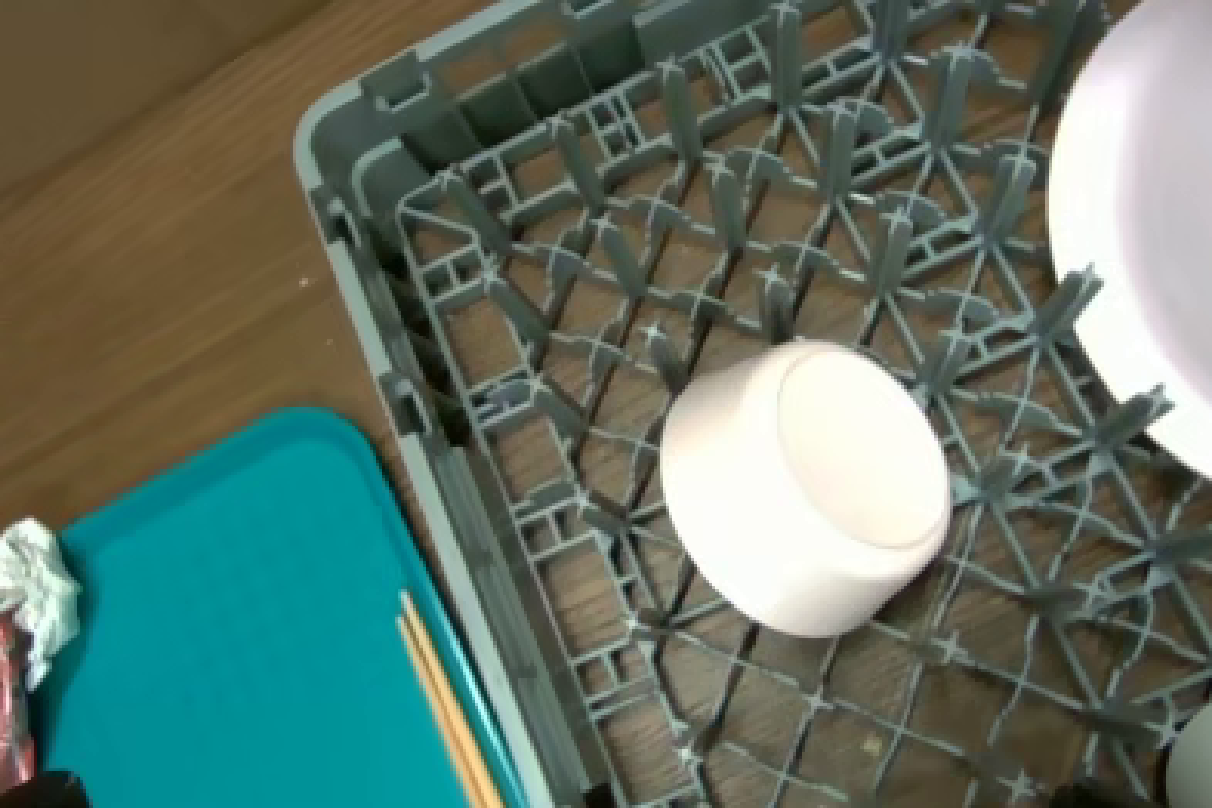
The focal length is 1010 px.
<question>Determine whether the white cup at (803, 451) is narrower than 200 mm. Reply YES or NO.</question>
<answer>YES</answer>
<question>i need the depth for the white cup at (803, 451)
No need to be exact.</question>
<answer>About 359 mm</answer>
